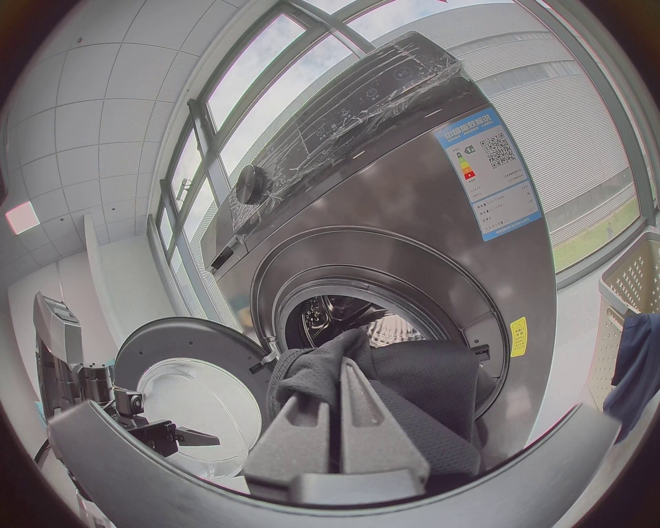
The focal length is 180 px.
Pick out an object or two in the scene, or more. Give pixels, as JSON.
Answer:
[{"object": "white tiled ceiling", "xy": [82, 89]}, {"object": "lit square panel", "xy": [23, 216]}, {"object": "corrugated grey building", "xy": [551, 82]}]

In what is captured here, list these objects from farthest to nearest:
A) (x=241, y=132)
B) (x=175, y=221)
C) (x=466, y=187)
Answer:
1. (x=175, y=221)
2. (x=241, y=132)
3. (x=466, y=187)

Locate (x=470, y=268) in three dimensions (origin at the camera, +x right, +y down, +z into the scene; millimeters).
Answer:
(134, 4, 145)

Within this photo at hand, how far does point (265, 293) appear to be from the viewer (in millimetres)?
323

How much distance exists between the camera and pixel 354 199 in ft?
0.59

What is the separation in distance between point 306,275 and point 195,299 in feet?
9.79

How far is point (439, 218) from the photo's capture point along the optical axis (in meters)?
0.15

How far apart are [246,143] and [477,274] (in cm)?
165.8

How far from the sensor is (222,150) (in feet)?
4.38

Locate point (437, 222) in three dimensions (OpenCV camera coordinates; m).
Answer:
(0.099, -0.039, 0.149)

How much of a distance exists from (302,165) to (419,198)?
0.13m

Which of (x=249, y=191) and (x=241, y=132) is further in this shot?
(x=241, y=132)

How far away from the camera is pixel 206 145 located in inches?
52.09

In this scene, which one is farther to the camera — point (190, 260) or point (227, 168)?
point (190, 260)

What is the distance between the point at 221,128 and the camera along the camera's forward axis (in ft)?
4.03

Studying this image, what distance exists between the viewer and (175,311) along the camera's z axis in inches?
103.84

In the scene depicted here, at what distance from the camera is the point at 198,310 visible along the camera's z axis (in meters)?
2.40

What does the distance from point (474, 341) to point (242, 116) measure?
184.0cm
